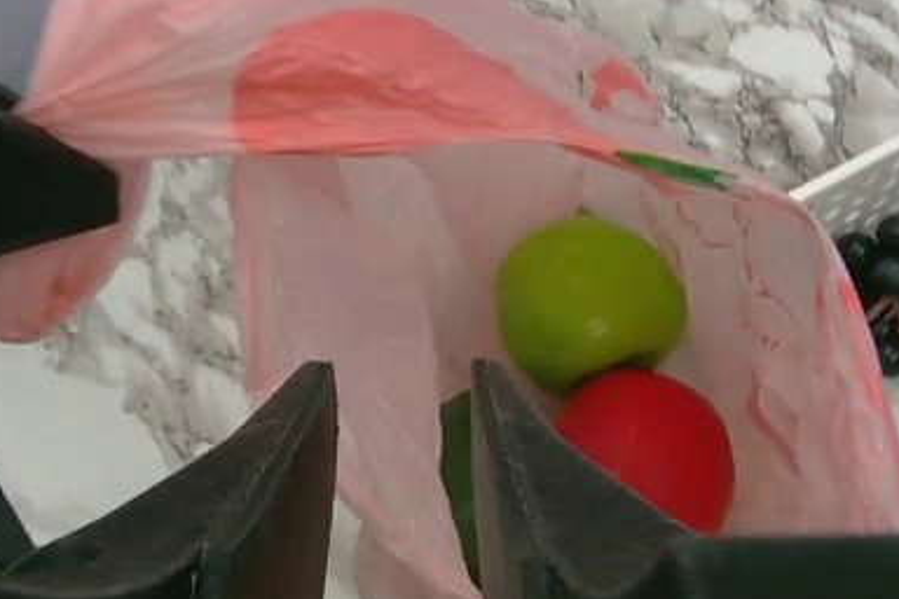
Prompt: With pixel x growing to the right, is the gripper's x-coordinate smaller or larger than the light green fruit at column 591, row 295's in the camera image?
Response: smaller

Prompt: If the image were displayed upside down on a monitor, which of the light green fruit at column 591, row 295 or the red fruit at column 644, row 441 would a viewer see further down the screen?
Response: the light green fruit

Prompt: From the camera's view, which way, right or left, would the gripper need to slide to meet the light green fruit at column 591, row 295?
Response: right

